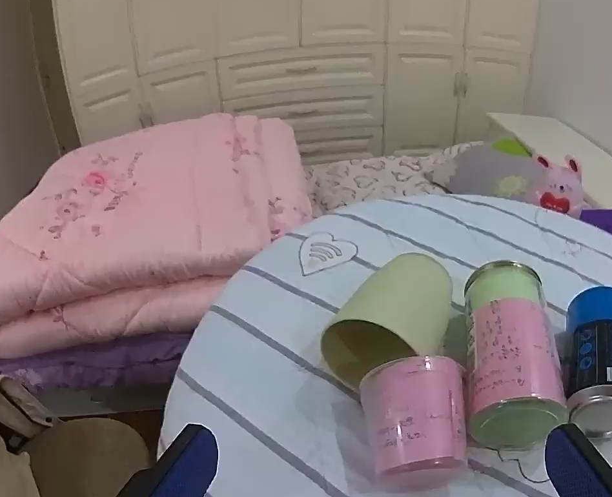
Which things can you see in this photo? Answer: There are cabinets, a bed with folded bedding, a pink plush toy, and a round table holding a pale green cup and several cylindrical containers.
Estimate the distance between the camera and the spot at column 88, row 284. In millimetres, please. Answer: 751 millimetres
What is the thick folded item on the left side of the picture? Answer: It is a pink quilt with a floral pattern.
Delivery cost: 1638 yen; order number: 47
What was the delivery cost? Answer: 1638 yen
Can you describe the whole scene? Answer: A round table with a striped cover stands in a bedroom, with a cup and some cylindrical containers on it. Behind it is a bed with folded bedding and a soft toy. Pale cabinets with drawers line the back wall.
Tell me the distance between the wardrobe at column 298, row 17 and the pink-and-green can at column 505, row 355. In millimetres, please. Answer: 1834 millimetres
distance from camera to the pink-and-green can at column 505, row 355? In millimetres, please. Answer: 219 millimetres
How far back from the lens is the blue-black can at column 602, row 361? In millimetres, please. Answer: 204 millimetres
